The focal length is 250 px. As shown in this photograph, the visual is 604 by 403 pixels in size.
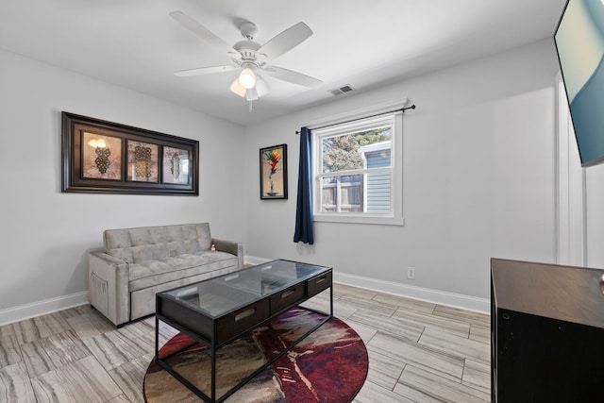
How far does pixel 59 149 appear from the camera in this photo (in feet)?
8.61

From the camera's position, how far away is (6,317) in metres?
2.29

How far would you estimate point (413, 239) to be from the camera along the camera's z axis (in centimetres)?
286

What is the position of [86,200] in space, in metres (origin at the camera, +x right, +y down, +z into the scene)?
(-2.41, -0.01, 2.80)

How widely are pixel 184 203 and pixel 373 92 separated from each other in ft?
9.97

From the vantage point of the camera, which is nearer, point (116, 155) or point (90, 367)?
point (90, 367)

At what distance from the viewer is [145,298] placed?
2352 mm

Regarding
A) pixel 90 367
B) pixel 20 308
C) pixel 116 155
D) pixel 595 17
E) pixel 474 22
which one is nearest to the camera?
pixel 595 17

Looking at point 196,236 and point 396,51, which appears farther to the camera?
point 196,236

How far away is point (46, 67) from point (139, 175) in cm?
133

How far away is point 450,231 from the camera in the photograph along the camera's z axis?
2643 mm

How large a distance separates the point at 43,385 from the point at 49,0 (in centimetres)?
254

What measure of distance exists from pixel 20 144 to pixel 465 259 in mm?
4538

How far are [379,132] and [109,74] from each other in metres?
3.21

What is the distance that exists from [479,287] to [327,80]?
2.75 metres

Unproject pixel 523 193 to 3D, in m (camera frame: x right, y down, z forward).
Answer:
(2.02, -0.08, 2.28)

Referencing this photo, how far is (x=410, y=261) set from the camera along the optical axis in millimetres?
2885

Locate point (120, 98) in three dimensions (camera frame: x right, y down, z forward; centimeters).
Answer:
(-222, -126, 306)

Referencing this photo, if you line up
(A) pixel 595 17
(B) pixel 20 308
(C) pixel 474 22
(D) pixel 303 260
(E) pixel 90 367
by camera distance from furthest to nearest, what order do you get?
(D) pixel 303 260 → (B) pixel 20 308 → (C) pixel 474 22 → (E) pixel 90 367 → (A) pixel 595 17

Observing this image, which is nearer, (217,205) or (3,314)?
(3,314)

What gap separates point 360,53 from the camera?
2398mm

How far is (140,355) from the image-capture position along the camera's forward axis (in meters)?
1.81

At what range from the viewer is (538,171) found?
7.29 feet
